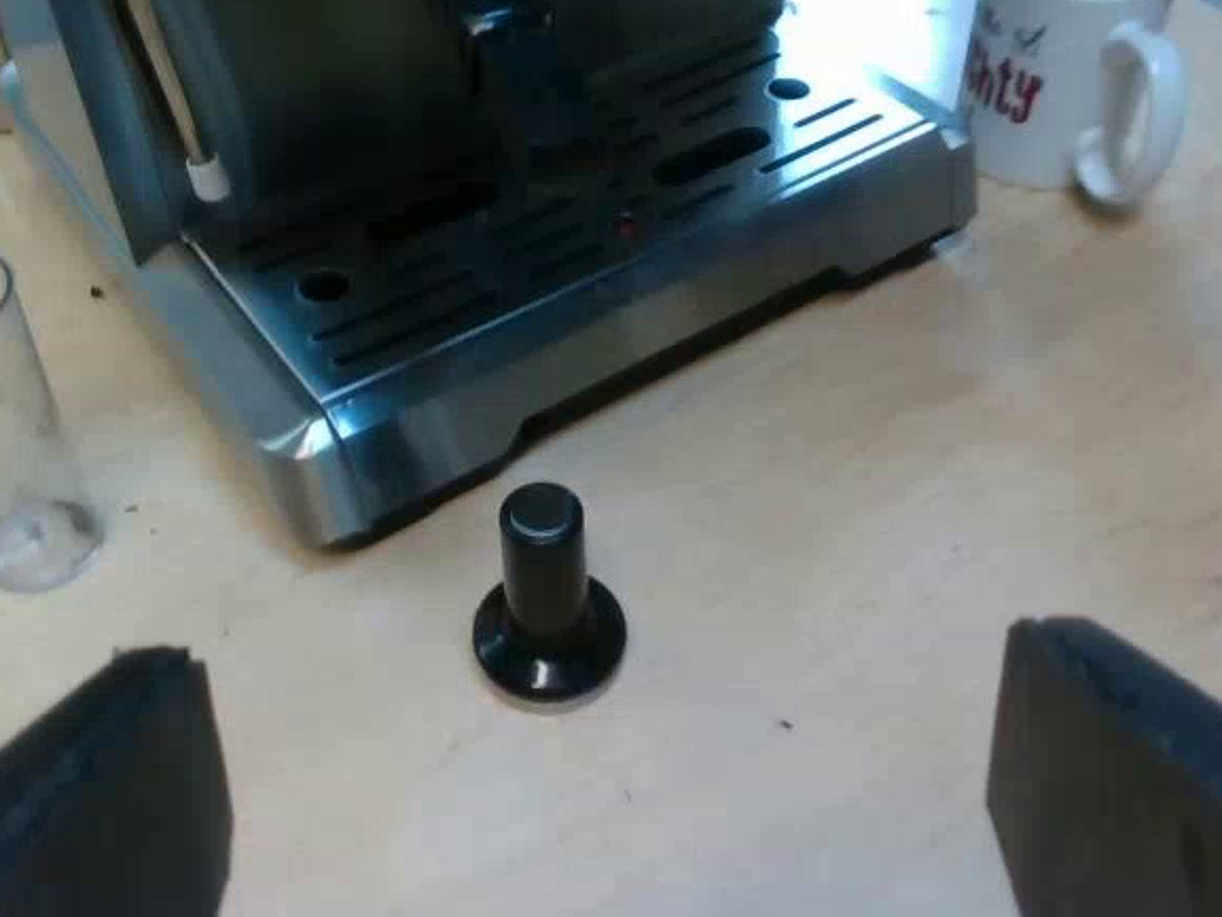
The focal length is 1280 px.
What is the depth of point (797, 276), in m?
0.500
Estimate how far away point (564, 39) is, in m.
0.531
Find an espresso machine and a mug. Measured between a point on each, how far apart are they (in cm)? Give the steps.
Espresso machine: at (409, 28), depth ≈ 48.0 cm
Mug: at (1066, 49), depth ≈ 53.4 cm
Gap in the image plane ≈ 26.4 cm
Depth gap = 53.4 − 48.0 = 5.4 cm
Total distance = √(gap in the image plane² + depth gap²) = √(26.4² + 5.4²) = 26.9 cm
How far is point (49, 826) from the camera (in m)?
0.085
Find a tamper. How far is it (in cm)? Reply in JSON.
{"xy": [545, 589], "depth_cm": 37.6}
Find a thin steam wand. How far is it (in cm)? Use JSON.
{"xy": [166, 81], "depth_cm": 42.7}
